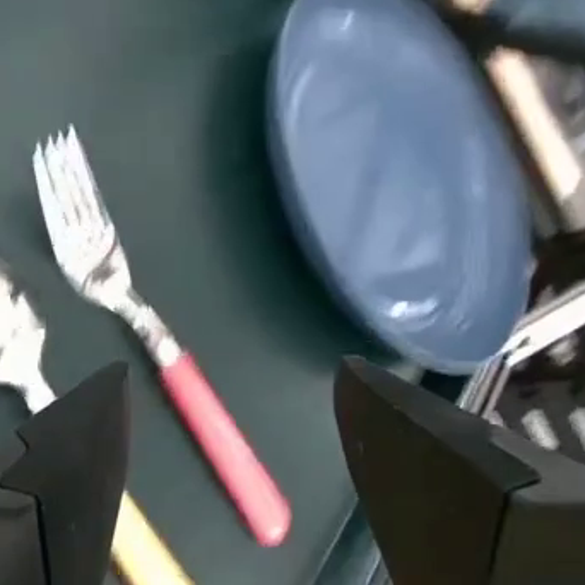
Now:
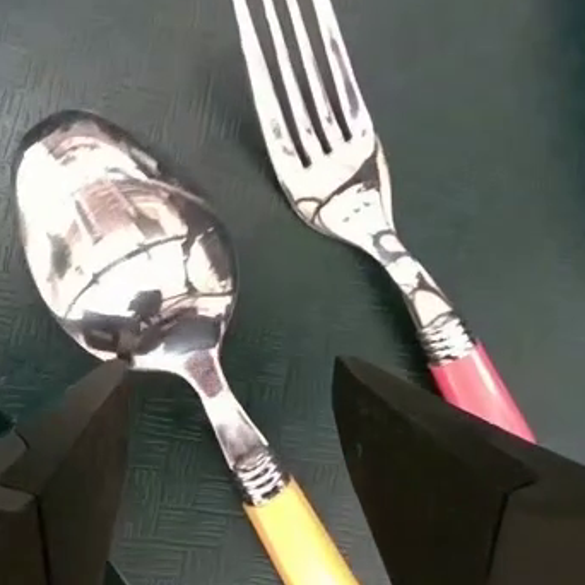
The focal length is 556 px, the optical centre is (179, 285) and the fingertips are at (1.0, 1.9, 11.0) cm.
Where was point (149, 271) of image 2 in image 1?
out of view
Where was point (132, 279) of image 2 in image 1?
out of view
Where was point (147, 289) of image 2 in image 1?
out of view
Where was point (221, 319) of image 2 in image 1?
[36, 349]
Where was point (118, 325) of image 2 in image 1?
out of view
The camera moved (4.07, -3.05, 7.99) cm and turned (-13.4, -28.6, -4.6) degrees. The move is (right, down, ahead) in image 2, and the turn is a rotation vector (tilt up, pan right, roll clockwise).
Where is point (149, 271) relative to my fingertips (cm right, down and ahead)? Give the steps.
Match in image 1: out of view, so can't triangulate
Depth: about 11.9 cm
Right of the camera = (x - centre x) * depth / focal length = (149 - 179) * 11.9 / 556 = -0.6 cm
Down from the camera = (y - centre y) * depth / focal length = (271 - 285) * 11.9 / 556 = -0.3 cm
Offset = (right, down, depth) - fingertips = (-0.6, -0.3, 11.9) - (1.0, 1.9, 11.0) = (-1.6, -2.2, 0.9) cm
Between the fingers? no
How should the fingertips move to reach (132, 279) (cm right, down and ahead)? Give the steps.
Match in image 1: out of view, so can't triangulate
Depth: about 11.9 cm
Right of the camera = (x - centre x) * depth / focal length = (132 - 179) * 11.9 / 556 = -1.0 cm
Down from the camera = (y - centre y) * depth / focal length = (279 - 285) * 11.9 / 556 = -0.1 cm
Offset = (right, down, depth) - fingertips = (-1.0, -0.1, 11.9) - (1.0, 1.9, 11.0) = (-2.0, -2.0, 0.9) cm
Between the fingers? no
